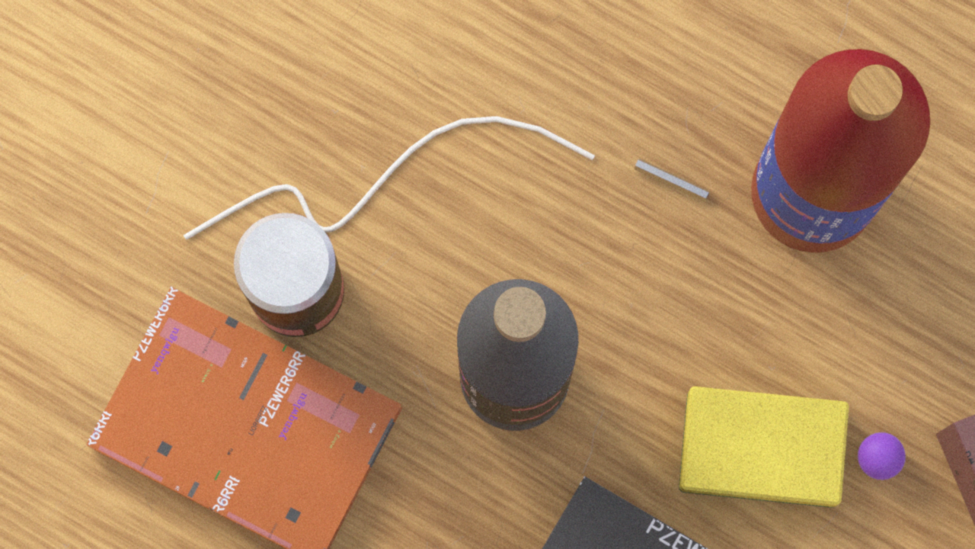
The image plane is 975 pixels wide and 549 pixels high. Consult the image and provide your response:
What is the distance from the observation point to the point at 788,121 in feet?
5.500

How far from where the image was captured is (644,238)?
1902 millimetres

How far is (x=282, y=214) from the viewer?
1.784m

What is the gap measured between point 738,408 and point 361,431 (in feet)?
0.841

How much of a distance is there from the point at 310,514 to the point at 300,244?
19.5cm

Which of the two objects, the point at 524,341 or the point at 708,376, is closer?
the point at 524,341

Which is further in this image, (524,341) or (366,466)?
(366,466)

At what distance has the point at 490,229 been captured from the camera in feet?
6.244

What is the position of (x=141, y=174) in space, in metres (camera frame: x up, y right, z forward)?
(0.070, -0.242, 1.910)

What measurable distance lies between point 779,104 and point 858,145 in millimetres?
282

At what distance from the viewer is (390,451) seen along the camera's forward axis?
6.164ft

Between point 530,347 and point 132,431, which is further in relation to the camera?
point 132,431

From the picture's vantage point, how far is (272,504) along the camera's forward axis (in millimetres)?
1851

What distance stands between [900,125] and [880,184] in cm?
4.7

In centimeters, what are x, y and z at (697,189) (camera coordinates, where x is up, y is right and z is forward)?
(5.9, 14.6, 190.0)

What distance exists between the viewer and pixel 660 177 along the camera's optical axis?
1.902 meters

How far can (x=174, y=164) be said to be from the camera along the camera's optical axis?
1.911 m

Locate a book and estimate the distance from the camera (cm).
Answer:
(244, 425), 185.9 cm
